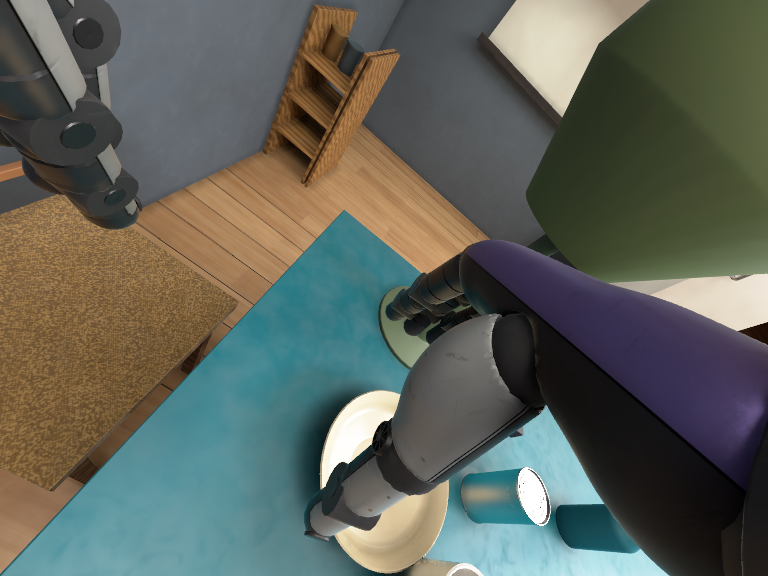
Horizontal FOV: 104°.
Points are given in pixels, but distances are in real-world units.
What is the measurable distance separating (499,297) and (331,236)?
0.512 metres

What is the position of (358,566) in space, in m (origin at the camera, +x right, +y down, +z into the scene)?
(-0.030, 0.330, 0.355)

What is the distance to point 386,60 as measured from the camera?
4.886ft

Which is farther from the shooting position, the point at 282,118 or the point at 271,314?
the point at 282,118

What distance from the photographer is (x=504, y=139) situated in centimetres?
246.0

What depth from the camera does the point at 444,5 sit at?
6.801ft

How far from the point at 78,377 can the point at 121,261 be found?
0.808ft

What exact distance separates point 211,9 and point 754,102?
1.236 metres

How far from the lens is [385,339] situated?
0.552 m

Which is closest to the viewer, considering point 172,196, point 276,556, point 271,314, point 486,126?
point 276,556

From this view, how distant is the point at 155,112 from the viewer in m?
0.957

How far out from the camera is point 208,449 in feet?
1.088

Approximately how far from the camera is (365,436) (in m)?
0.432

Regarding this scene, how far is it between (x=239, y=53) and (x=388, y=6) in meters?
1.420

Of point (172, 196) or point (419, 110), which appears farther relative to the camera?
point (419, 110)

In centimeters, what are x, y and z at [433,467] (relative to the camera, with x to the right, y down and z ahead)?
(2.3, 8.2, 13.7)

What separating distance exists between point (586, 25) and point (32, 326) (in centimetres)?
289.2

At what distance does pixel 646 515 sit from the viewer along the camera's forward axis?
72 mm

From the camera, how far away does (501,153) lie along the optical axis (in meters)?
2.531

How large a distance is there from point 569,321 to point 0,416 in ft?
2.422

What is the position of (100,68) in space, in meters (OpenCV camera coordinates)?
(-0.123, -0.095, 0.129)

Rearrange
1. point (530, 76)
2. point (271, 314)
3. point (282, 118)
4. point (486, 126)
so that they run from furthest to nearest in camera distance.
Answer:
point (486, 126)
point (530, 76)
point (282, 118)
point (271, 314)

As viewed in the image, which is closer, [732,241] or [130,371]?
[732,241]
